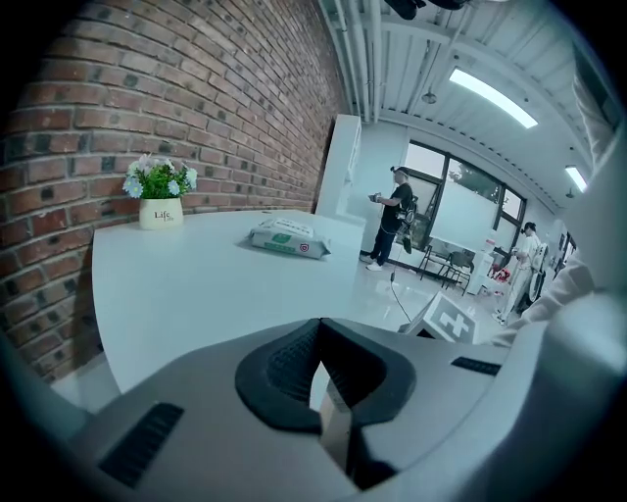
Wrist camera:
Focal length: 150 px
farther target (the spot at pixel (230, 144), the spot at pixel (245, 172)): the spot at pixel (245, 172)
depth at the spot at pixel (320, 163): 1477mm
the spot at pixel (217, 174) vs the spot at pixel (334, 125) farther: the spot at pixel (334, 125)
range to the spot at pixel (261, 251): 303mm
the spot at pixel (390, 119) depth: 1962mm
the spot at pixel (320, 163) ↔ the spot at pixel (334, 125) distance: 567mm
